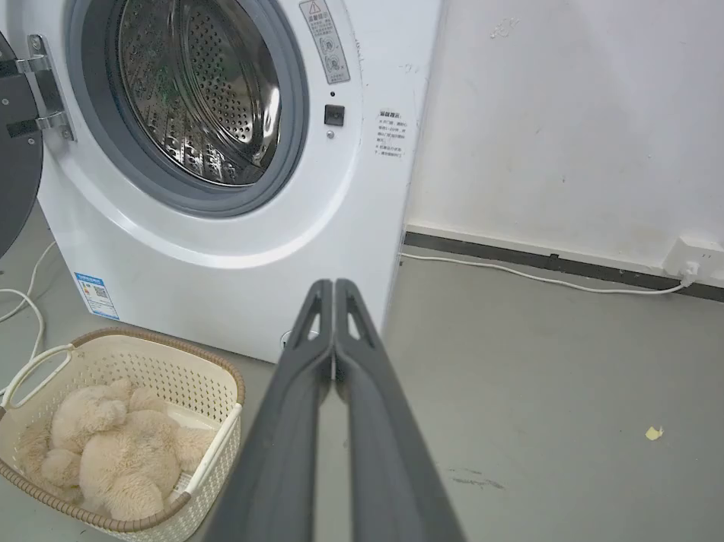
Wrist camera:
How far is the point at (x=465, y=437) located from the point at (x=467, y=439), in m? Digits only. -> 0.004
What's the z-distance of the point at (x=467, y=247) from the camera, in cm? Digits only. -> 103.8
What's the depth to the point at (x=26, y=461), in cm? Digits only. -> 42.8
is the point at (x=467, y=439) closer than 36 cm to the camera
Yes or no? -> no
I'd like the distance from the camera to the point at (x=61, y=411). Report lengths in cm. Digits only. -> 47.2
